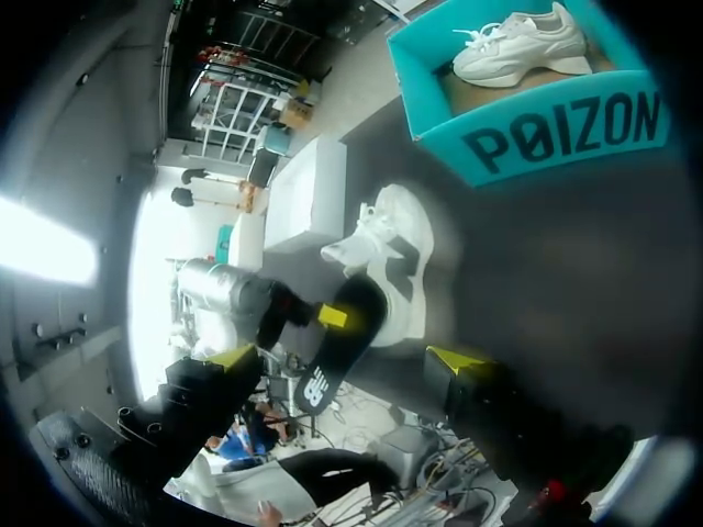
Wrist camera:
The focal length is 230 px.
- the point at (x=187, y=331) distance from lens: 1284 mm
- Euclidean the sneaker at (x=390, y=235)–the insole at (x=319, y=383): 253 mm
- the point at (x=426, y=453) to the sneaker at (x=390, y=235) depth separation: 462 mm
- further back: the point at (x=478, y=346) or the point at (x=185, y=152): the point at (x=185, y=152)
